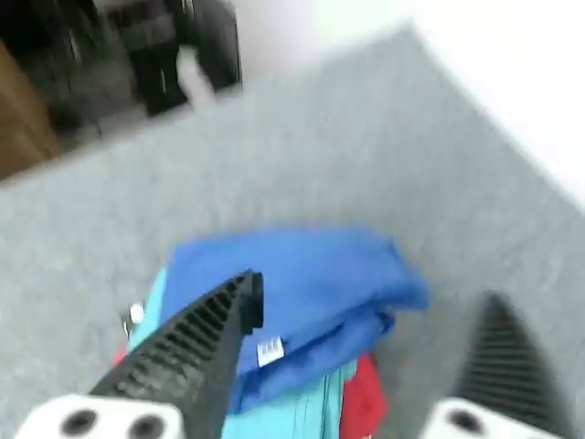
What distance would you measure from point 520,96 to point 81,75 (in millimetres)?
1586

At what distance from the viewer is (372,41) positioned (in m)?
0.48

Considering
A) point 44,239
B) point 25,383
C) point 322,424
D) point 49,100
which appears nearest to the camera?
point 322,424

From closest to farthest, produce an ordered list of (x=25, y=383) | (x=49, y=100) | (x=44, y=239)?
(x=25, y=383) → (x=44, y=239) → (x=49, y=100)

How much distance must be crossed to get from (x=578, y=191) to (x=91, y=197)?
1.561 feet

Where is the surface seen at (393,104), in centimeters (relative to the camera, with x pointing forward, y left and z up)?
(44.4, -11.3, 11.6)

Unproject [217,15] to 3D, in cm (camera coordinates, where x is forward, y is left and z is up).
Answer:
(102.1, 17.2, 48.7)

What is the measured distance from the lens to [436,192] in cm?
39.9

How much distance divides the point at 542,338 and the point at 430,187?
0.521ft

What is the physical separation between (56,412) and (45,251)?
379mm

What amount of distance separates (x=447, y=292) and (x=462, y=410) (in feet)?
1.01

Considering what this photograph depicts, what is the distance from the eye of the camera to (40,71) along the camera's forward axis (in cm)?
158.7

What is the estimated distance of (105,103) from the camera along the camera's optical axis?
4.951 feet

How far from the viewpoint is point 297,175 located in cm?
41.6

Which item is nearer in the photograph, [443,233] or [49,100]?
[443,233]

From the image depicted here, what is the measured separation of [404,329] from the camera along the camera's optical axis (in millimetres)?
350

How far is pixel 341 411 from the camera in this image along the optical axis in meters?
0.25

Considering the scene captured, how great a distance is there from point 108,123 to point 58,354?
127.5cm

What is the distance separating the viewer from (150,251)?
392mm

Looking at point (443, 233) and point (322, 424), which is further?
point (443, 233)

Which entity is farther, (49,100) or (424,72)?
(49,100)

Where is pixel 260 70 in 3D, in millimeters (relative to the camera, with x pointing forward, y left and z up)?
(983, 64, 338)

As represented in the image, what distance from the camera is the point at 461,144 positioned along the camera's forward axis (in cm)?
41.8
